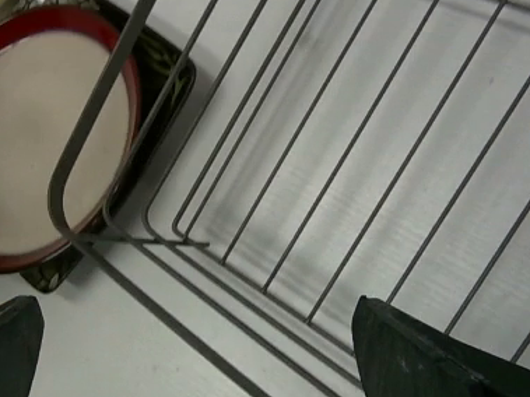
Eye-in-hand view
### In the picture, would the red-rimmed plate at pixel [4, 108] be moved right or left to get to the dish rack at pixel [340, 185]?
Right

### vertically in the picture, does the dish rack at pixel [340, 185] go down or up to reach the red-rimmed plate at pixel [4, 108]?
Up

